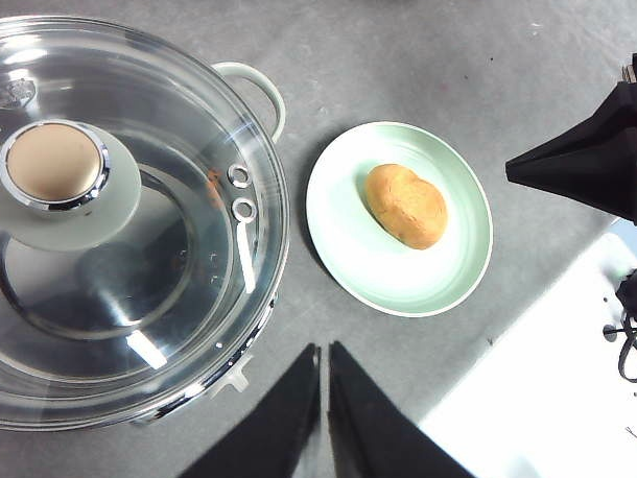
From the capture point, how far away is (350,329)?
447 millimetres

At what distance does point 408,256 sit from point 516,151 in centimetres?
20.8

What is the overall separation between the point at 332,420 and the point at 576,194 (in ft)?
0.814

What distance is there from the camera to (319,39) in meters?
0.531

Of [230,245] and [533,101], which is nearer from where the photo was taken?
[230,245]

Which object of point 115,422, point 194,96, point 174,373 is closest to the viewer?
point 115,422

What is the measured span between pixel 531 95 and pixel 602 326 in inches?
11.53

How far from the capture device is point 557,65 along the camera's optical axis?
2.054 ft

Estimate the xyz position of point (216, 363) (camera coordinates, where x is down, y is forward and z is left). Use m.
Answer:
(0.074, 0.282, 0.060)

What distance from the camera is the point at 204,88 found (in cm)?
32.6

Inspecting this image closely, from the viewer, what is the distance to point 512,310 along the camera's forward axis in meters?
0.501

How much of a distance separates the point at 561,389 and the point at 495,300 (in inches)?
4.45

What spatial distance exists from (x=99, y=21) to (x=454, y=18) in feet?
1.471

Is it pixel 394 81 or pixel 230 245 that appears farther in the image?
pixel 394 81

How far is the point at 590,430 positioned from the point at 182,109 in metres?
0.497

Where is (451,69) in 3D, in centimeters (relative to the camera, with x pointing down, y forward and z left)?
(-20.6, 57.4, -16.1)

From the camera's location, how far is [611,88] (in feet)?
2.114

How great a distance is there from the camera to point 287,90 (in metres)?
0.501

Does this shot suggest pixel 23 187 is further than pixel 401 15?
No

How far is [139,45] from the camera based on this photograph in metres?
0.313

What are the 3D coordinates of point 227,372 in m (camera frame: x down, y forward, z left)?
(0.081, 0.290, 0.055)

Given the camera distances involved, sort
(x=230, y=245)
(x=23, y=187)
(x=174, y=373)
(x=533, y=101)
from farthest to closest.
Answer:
(x=533, y=101) → (x=230, y=245) → (x=174, y=373) → (x=23, y=187)

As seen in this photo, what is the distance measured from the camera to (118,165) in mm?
249
